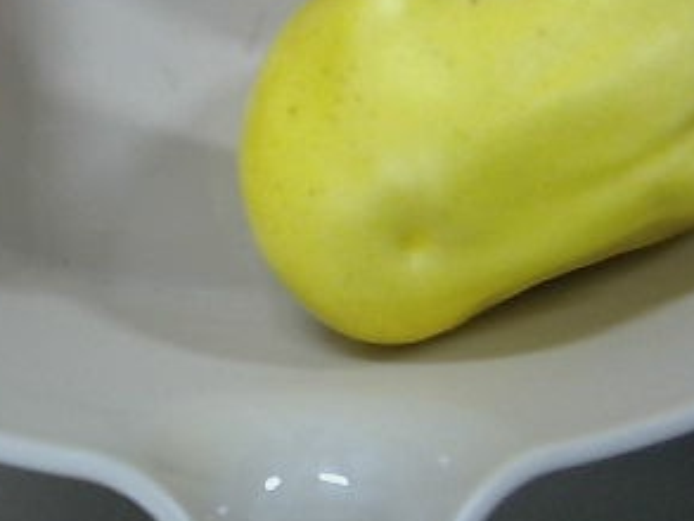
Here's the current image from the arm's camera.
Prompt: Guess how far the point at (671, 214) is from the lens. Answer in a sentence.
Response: It's roughly 161 millimeters from the lens.

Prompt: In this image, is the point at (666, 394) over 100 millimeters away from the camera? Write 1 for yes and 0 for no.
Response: 1

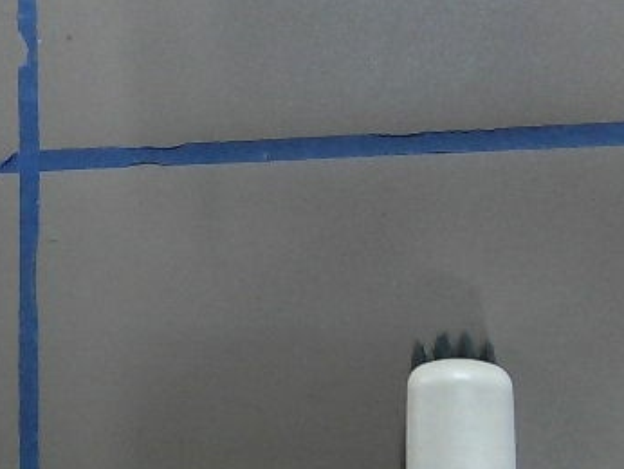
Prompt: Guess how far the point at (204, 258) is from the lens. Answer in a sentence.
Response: It's roughly 379 millimeters from the lens.

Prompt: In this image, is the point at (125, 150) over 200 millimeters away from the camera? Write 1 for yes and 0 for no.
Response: 1

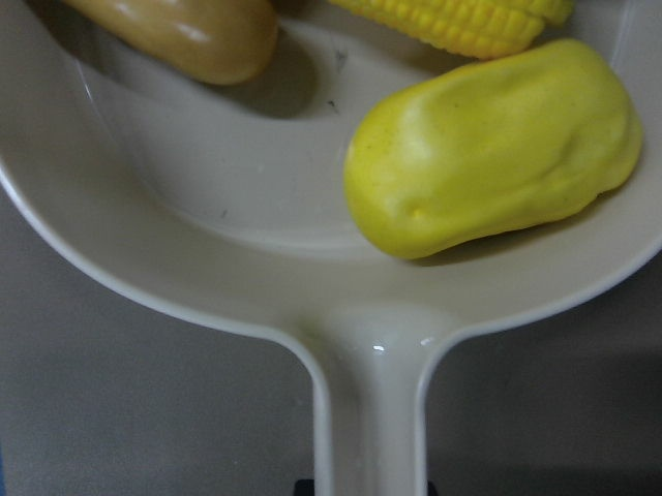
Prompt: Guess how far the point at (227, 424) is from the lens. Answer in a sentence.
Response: It's roughly 210 millimeters from the lens.

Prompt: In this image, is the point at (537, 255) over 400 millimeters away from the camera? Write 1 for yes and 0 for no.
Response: 0

